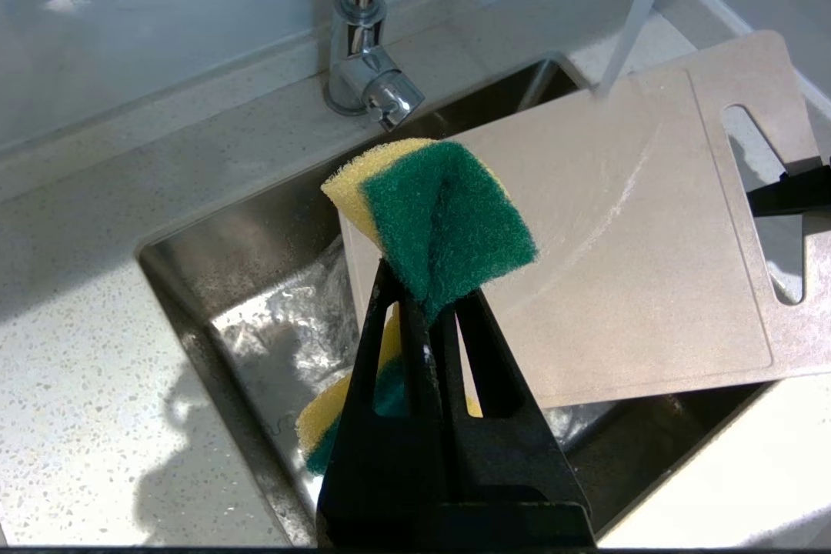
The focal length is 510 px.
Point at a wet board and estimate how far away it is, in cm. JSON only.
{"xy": [640, 246], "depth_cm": 37.5}
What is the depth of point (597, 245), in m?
0.388
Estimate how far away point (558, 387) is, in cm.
37.4
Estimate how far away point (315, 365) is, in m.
0.619
